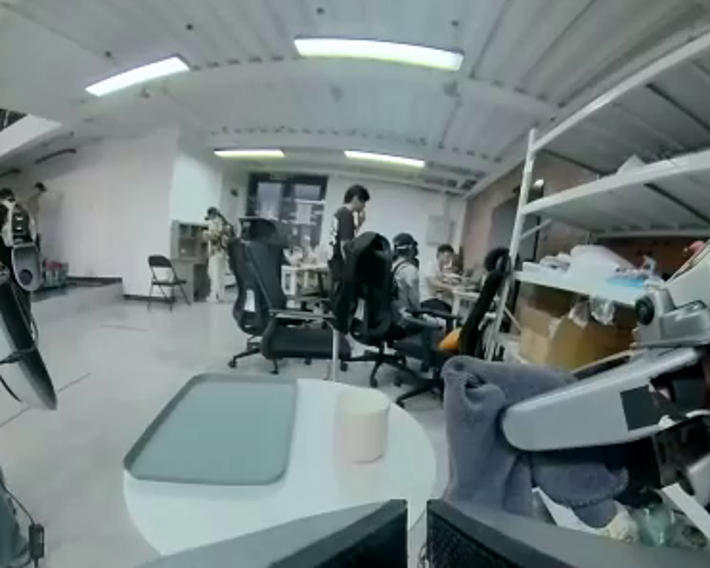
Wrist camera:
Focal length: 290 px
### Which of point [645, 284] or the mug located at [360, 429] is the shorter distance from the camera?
mug located at [360, 429]

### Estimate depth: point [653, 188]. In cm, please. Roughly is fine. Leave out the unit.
70

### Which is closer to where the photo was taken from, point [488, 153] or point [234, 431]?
point [234, 431]

